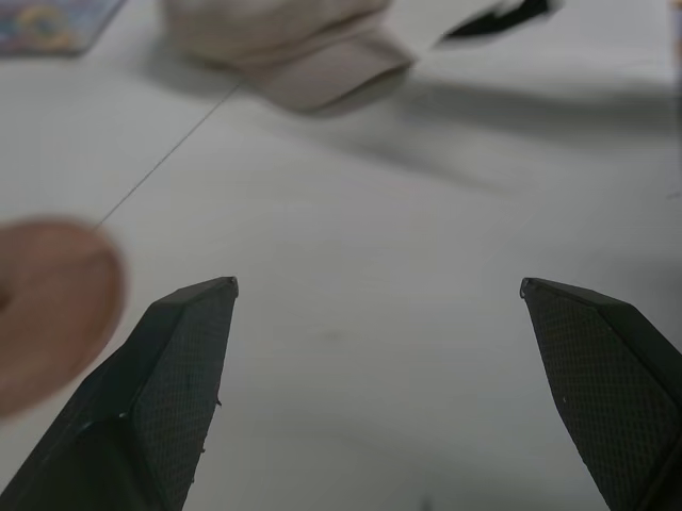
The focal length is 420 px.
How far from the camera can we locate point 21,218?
0.953 feet

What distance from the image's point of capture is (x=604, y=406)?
72 millimetres

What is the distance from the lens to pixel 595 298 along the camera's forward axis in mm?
79

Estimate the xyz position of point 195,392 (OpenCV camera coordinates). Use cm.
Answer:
(-2.6, 2.4, 7.4)

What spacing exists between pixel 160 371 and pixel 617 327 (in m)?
0.075

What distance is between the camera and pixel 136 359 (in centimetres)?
6.3

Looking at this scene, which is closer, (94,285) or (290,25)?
(94,285)

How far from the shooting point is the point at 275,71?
37.5 cm

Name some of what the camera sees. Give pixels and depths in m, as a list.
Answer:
- cap (288, 42): 0.375 m

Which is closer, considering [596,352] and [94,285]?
[596,352]

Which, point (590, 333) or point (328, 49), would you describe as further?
point (328, 49)

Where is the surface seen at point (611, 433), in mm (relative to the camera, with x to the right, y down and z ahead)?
(45, 30, 70)

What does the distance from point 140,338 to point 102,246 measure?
242 mm

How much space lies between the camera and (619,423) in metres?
0.068

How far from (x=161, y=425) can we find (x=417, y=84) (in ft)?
1.177

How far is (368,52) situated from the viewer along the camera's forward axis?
37.8 cm

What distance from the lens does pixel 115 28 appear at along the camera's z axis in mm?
449
